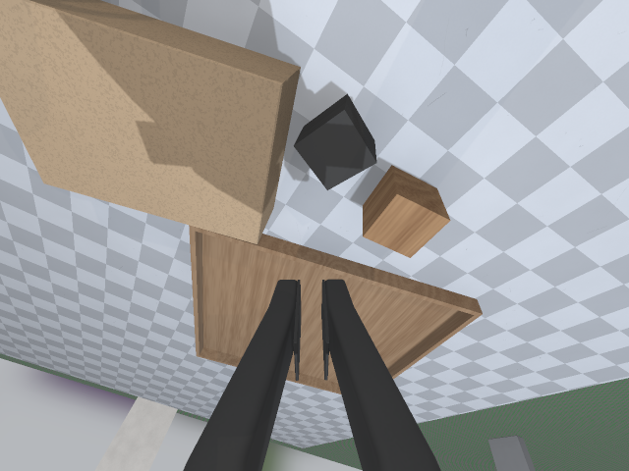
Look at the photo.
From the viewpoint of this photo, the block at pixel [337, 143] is 0.152m away.
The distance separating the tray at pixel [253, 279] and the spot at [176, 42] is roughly 0.225m.
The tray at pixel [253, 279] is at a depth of 0.301m.
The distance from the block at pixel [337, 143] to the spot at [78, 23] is 0.133m.
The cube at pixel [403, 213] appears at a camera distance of 0.171m.
